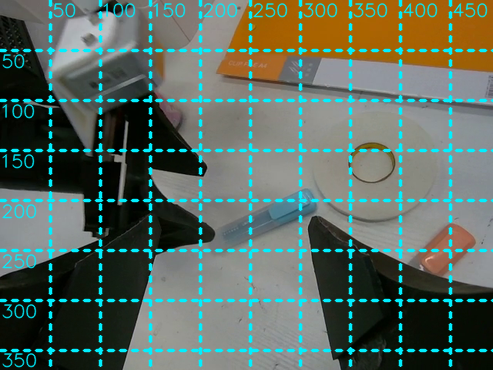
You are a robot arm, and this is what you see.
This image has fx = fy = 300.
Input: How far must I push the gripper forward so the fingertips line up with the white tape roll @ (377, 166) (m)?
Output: 0.119 meters
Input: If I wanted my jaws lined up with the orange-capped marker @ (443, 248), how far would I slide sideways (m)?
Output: right: 0.164 meters
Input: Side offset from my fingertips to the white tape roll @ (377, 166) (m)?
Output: right: 0.131 meters
